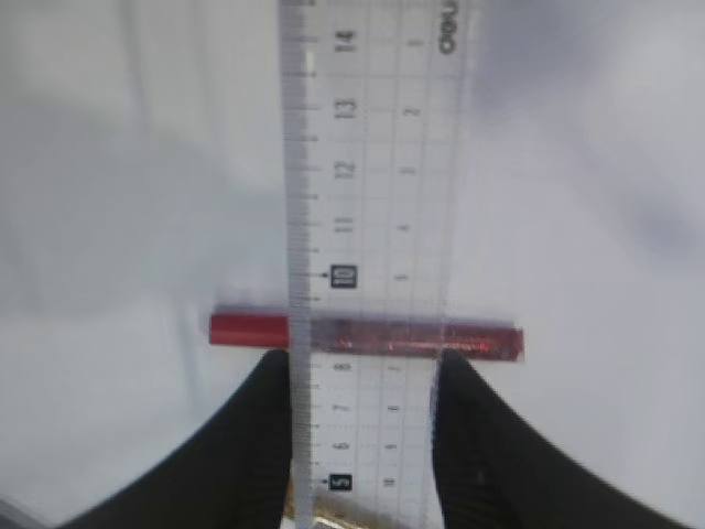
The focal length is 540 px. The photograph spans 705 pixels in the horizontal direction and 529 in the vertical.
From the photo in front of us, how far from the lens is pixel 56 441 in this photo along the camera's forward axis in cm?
20.9

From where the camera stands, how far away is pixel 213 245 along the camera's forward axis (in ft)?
0.675

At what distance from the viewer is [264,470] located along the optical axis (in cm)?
9.1

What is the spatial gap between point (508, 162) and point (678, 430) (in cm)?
15.5

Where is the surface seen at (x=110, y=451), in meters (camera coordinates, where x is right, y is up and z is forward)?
(-0.095, -0.080, 0.214)

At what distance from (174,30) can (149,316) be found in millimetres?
104

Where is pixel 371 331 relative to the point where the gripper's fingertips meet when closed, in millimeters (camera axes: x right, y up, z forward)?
(1, 14, -10)

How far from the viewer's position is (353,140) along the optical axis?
9.6cm

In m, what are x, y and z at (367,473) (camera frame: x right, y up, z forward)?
(0.003, -0.052, 0.124)

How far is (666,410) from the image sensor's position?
25.4 centimetres

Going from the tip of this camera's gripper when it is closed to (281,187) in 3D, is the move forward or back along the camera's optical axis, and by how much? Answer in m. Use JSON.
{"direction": "forward", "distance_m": 0.085}

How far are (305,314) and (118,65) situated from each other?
13.1cm

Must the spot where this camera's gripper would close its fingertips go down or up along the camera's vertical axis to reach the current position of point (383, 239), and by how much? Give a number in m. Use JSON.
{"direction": "up", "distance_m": 0.033}

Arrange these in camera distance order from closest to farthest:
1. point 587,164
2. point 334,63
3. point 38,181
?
point 334,63
point 38,181
point 587,164

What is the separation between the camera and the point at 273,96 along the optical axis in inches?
7.83

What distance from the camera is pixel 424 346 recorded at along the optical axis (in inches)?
4.44

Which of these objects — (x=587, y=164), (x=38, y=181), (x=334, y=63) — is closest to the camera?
(x=334, y=63)

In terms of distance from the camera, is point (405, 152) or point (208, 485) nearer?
point (208, 485)

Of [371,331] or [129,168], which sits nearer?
[371,331]

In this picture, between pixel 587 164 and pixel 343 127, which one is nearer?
pixel 343 127

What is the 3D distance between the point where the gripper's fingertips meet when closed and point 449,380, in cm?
2.5

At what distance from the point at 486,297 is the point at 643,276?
0.237 ft

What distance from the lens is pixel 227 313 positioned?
8.10 inches

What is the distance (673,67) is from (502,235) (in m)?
0.096

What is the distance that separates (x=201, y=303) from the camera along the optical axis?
0.686 ft

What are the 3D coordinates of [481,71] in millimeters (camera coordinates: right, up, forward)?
(49, 68, 210)

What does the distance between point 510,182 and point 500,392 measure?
0.092 metres
